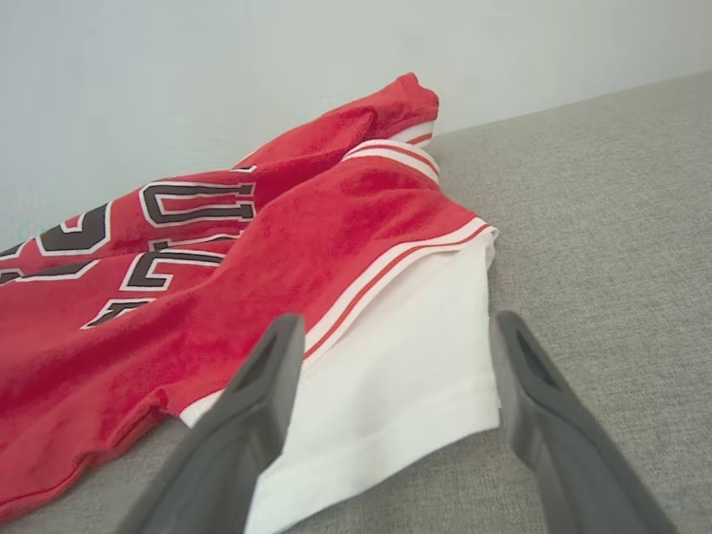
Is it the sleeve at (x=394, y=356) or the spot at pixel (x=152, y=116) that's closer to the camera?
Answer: sleeve at (x=394, y=356)
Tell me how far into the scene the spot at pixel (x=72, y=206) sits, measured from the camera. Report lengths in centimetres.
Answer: 69
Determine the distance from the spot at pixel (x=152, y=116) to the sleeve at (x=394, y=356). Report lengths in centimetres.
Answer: 56
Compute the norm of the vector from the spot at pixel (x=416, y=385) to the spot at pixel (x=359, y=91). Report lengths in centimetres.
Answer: 48
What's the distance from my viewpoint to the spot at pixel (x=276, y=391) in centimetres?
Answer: 9
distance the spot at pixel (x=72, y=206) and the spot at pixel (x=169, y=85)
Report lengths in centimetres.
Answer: 23
